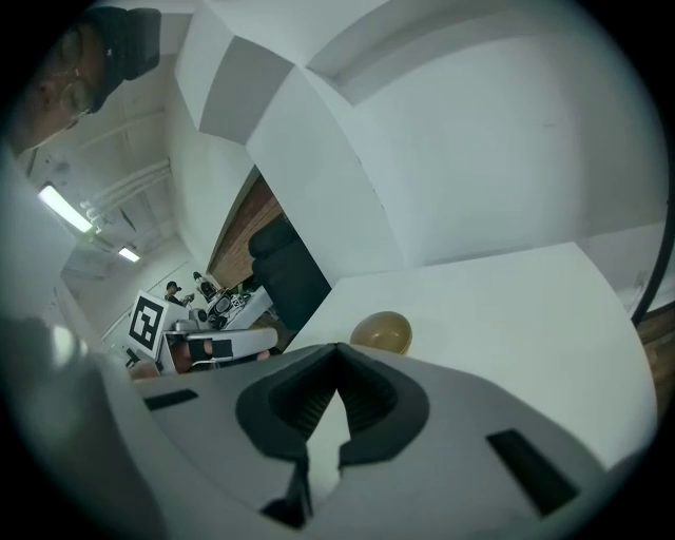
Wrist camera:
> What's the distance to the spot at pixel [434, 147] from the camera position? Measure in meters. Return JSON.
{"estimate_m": 0.371}
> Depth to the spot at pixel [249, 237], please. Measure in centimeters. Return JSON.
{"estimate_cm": 139.7}
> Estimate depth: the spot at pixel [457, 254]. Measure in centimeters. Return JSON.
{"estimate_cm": 52.4}
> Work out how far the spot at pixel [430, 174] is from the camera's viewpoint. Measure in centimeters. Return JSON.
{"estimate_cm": 42.7}
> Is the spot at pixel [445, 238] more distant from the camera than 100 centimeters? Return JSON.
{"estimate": false}
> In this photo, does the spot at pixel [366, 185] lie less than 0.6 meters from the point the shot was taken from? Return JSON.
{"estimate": true}
